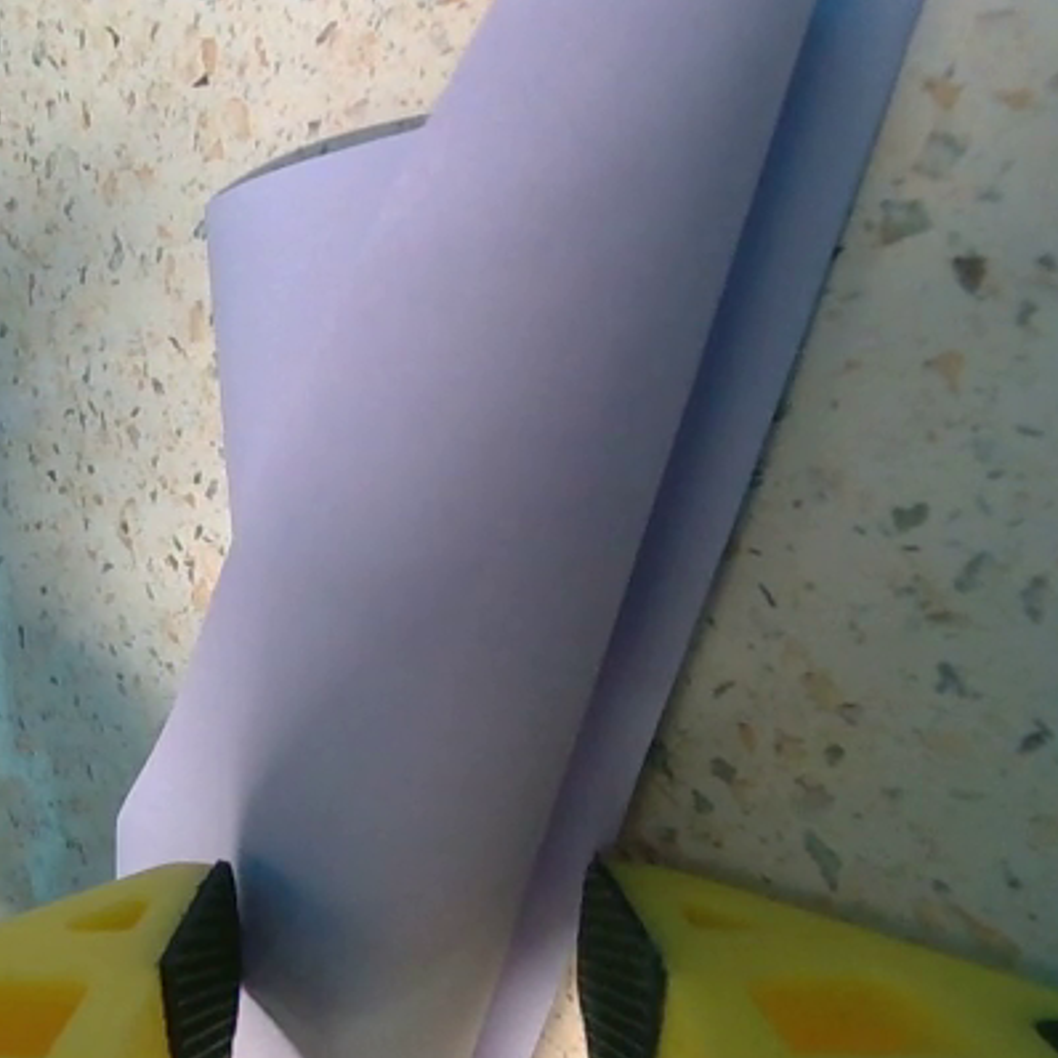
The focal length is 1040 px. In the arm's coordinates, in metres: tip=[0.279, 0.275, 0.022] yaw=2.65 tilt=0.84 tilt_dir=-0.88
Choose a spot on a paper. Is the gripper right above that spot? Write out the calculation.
Paper: pixel (471, 546)
Where the gripper would land: (410, 915)
Offset right in the picture ~ 0.008 m
Offset up in the picture ~ 0.035 m
Picture right, in the arm's axes = (cos(yaw), sin(yaw)) = (cos(2.65), sin(2.65)) = (-0.882, 0.472)
Picture up, in the arm's axes = (-sin(yaw), cos(yaw)) = (-0.472, -0.882)
Move = offset right * picture right + offset up * picture up = 0.008 * (-0.882, 0.472) + 0.035 * (-0.472, -0.882) = (-0.024, -0.027) m
Target = tip + move = (0.279, 0.275) + (-0.024, -0.027) = (0.255, 0.248) m
Length of the move = sqrt((-0.024)**2 + (-0.027)**2) = 0.036 m
Lined up (within 0.02 m)? 0.036 >= 0.02, so no
